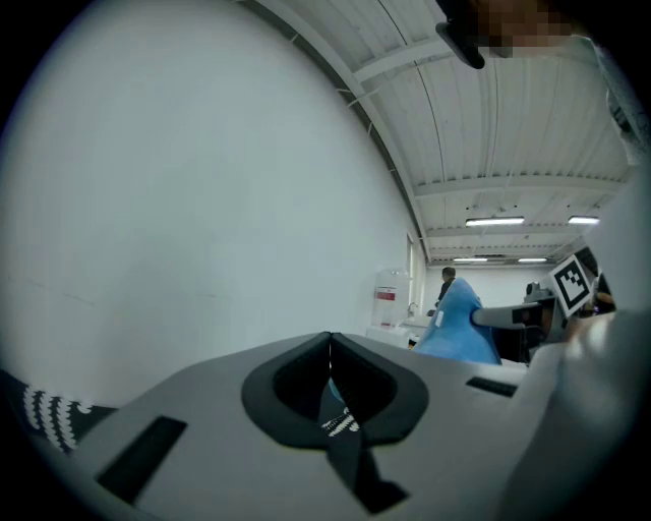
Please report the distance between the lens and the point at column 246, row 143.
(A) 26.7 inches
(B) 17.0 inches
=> B
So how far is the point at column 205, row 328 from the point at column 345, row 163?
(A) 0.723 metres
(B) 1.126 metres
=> B
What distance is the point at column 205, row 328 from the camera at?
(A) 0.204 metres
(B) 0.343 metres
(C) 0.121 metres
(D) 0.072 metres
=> B
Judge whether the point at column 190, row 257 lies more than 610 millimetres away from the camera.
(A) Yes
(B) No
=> B
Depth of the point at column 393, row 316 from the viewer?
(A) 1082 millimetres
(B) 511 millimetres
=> A
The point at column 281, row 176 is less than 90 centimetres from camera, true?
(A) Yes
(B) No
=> A
